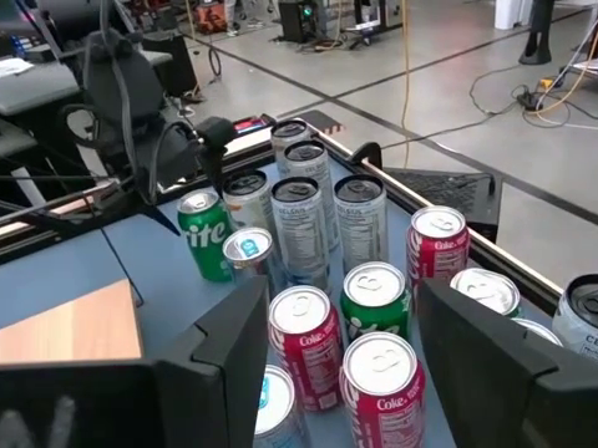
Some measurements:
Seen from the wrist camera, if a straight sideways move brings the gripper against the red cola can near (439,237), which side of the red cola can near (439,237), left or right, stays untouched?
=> right
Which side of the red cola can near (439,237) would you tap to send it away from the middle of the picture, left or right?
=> left
